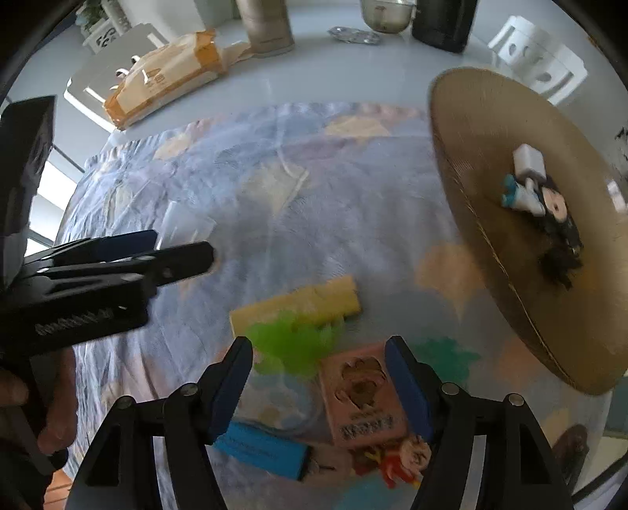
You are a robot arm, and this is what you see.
depth of pixel x=225, y=317
Answer in cm.
15.1
what depth is pixel x=279, y=110 at
Answer in cm.
19.7
Camera-wise, pixel x=163, y=339 or pixel x=433, y=364, which is closer?
pixel x=433, y=364
Guess how far pixel x=249, y=99 is from the lens. Answer in cm.
21.1
How far back from the lens is pixel x=301, y=175 (cm)?
17.3
Find the depth of pixel x=443, y=228. Answer in cm.
15.3
